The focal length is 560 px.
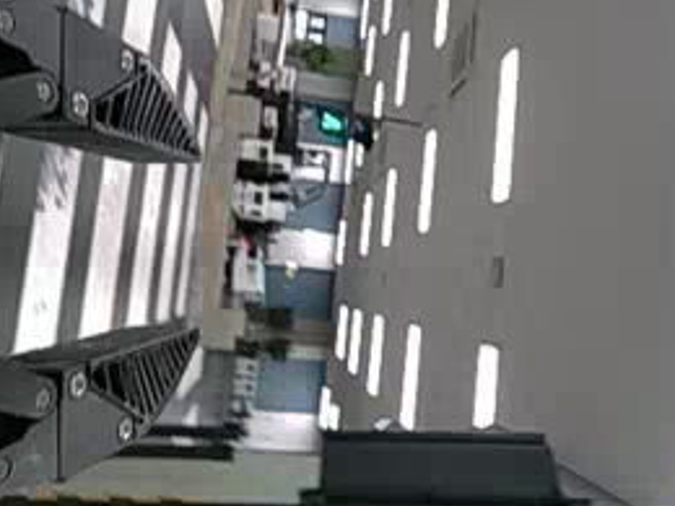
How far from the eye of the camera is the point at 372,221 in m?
7.757

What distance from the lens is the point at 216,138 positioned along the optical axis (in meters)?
5.545

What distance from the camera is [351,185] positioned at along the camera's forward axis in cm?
932.0

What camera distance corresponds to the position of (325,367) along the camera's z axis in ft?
30.669

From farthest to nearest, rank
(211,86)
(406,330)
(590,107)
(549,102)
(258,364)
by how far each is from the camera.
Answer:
(258,364), (406,330), (211,86), (549,102), (590,107)

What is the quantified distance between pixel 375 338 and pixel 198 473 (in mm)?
4892

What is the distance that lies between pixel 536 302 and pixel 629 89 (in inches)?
53.51

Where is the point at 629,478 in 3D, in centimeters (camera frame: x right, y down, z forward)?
(127.8, 99.0, 236.7)

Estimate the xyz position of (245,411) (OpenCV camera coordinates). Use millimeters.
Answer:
(-1350, 2363, 8547)

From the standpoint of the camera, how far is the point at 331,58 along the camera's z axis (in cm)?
918.2

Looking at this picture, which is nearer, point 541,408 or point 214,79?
point 541,408

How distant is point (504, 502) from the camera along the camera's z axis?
149.9 cm

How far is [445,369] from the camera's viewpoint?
15.882ft

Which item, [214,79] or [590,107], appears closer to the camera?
[590,107]

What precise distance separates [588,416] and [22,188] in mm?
2648

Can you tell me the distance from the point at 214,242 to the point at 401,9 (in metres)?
4.283

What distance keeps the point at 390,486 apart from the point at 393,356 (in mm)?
4908

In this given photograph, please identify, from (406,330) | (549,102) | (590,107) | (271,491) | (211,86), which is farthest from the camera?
(406,330)

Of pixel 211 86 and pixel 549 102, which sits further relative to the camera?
pixel 211 86

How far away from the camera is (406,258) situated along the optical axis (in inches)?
253.16

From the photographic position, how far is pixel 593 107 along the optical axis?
294.7cm

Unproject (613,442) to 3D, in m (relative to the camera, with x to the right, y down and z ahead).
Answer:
(1.275, 0.875, 2.500)

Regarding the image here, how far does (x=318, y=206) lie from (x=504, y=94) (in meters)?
5.338
